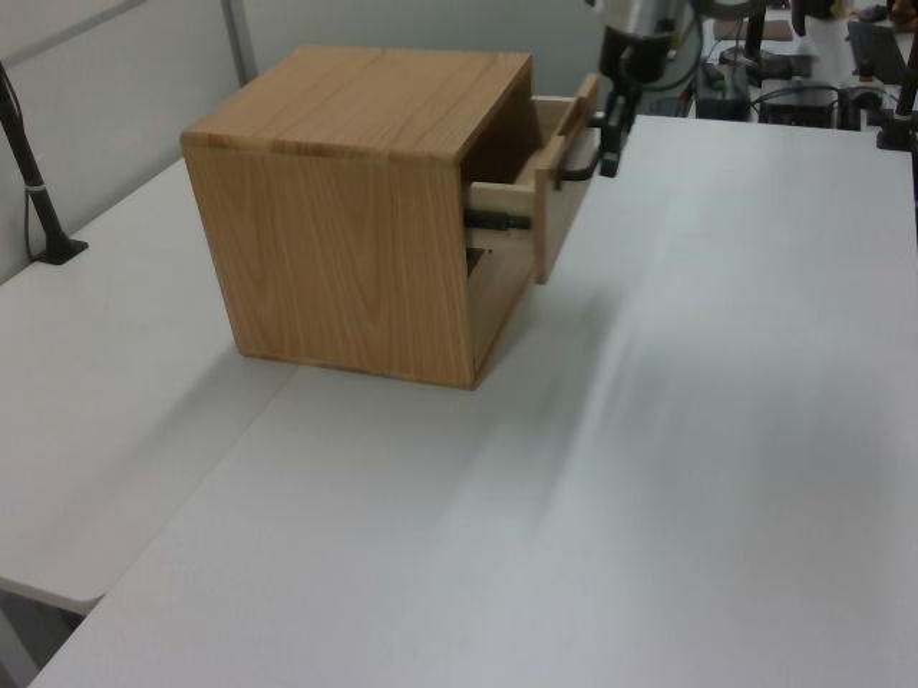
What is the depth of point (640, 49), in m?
0.950
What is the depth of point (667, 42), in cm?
96.2
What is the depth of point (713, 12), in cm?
83.1
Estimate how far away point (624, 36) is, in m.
0.971
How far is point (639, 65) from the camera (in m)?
0.961
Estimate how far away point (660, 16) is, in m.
0.923
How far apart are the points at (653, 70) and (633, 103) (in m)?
0.046
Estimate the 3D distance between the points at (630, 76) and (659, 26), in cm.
6.2
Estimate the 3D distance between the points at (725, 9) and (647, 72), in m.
0.155
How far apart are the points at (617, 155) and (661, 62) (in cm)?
12.6
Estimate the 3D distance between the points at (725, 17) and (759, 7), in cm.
3.3
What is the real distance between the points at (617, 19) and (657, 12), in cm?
4.3
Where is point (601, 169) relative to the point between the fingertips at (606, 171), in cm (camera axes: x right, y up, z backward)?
-0.7, -0.1, 1.2
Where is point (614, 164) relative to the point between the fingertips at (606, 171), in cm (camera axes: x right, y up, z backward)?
0.8, 0.5, 1.6
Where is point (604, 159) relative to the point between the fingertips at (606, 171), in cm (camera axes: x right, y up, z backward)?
-0.6, 0.9, 2.3
